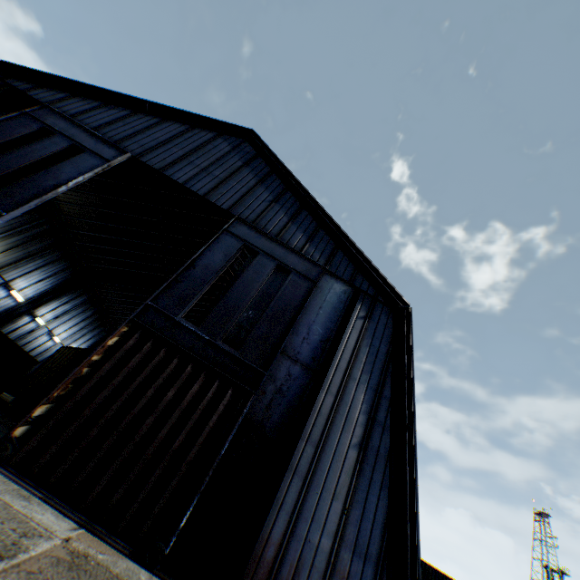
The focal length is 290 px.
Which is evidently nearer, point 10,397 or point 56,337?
point 10,397

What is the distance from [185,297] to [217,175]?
7.25 metres

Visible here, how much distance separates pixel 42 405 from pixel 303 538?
747cm

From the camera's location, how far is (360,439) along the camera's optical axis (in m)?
9.23

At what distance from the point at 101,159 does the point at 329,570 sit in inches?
647

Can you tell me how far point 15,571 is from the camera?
3469mm

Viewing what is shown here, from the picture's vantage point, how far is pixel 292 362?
9.98 m

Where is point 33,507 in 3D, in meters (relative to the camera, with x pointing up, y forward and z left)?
(-4.21, 5.63, 4.99)

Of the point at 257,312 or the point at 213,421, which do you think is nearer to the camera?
the point at 213,421

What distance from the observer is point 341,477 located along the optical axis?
335 inches

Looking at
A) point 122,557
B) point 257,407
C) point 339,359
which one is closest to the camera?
point 122,557

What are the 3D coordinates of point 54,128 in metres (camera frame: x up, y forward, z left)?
(7.03, 12.60, 10.22)

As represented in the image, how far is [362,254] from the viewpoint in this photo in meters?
13.6

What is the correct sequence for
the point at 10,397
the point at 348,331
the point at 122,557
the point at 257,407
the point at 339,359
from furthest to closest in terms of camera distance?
the point at 10,397 → the point at 348,331 → the point at 339,359 → the point at 257,407 → the point at 122,557

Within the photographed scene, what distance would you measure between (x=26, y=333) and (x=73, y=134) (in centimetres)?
2329

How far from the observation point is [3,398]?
21688 millimetres

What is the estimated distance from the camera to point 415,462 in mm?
8953

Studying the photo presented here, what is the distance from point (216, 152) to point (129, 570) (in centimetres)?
1586

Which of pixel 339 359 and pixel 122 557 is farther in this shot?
pixel 339 359

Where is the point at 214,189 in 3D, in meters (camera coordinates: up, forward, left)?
(4.70, 13.62, 3.56)

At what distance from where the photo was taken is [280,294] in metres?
11.2

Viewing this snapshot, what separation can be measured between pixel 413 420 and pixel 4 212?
50.8ft

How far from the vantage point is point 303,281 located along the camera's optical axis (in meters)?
11.9
